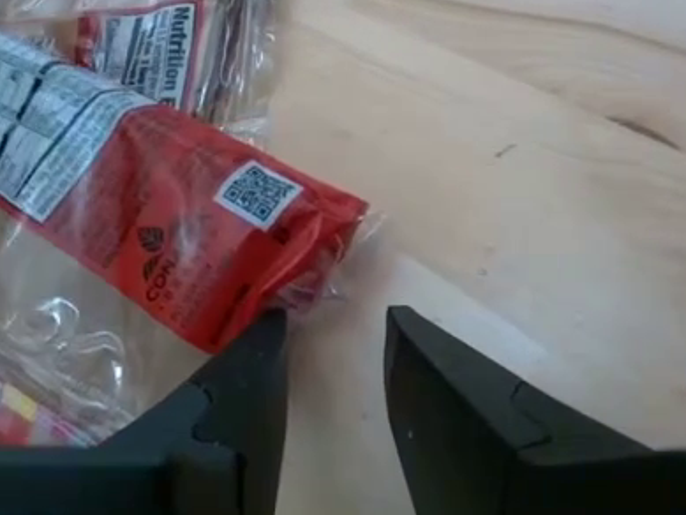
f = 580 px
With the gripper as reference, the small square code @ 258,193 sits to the left.
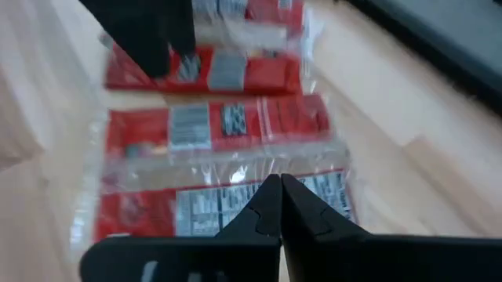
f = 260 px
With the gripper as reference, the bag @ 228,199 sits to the left.
